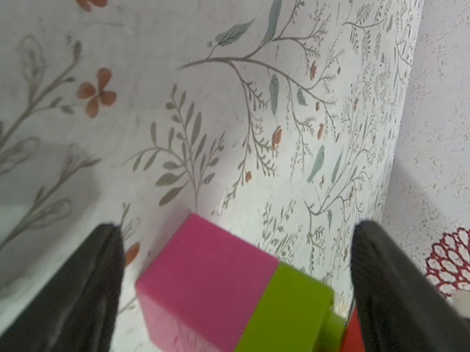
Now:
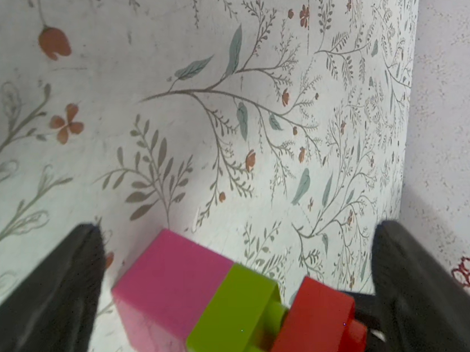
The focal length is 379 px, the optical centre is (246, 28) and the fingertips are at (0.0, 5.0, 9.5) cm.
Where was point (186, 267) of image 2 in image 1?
[223, 263]
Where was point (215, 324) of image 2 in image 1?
[264, 335]
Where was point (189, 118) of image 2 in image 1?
[225, 90]
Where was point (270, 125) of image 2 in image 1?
[297, 99]
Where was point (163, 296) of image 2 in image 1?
[196, 295]
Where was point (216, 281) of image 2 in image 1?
[262, 283]
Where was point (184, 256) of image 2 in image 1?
[221, 250]
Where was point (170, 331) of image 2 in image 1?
[207, 338]
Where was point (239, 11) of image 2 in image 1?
out of view
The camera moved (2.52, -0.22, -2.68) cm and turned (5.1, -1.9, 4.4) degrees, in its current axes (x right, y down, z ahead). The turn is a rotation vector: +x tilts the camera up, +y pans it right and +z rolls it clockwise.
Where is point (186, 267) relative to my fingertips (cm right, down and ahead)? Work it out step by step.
Same point in image 1: (223, 263)
Lens distortion: small
With the camera's turn undone = (223, 263) rotated by (-5.1, 1.9, -4.4) degrees = (255, 313)
Shift in x = 255 − 186 = 69 px
Pixels from centre = 255 − 246 = 9 px
Depth = (focal length × move right − pixels from centre × move ahead) / shift = (379 × 2.52 − 9 × (-2.68)) / 69 = (955.08 − (-24.12)) / 69 = 979.2 / 69 = 14.2 cm
Right of the camera ≈ -2.3 cm
Down from the camera ≈ 8.4 cm
From the fingertips = (right, down, depth) − fingertips = (-2.3, 8.4, 14.2) − (0.0, 5.0, 9.5) = (-2.3, 3.4, 4.7) cm
Would closing now pinch that exact spot? no
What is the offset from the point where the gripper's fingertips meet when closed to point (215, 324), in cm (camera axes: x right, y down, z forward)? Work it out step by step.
Same point in image 1: (264, 335)
Lens distortion: small
With the camera's turn undone = (264, 335) rotated by (-5.1, 1.9, -4.4) degrees = (306, 393)
Shift in x = 306 − 215 = 91 px
Pixels from centre = 306 − 246 = 60 px
Depth = (focal length × move right − pixels from centre × move ahead) / shift = (379 × 2.52 − 60 × (-2.68)) / 91 = (955.08 − (-160.8)) / 91 = 1115.88 / 91 = 12.3 cm
Right of the camera ≈ -1.0 cm
Down from the camera ≈ 9.0 cm
From the fingertips = (right, down, depth) − fingertips = (-1.0, 9.0, 12.3) − (0.0, 5.0, 9.5) = (-1.0, 4.0, 2.8) cm
Would closing now pinch that exact spot? no
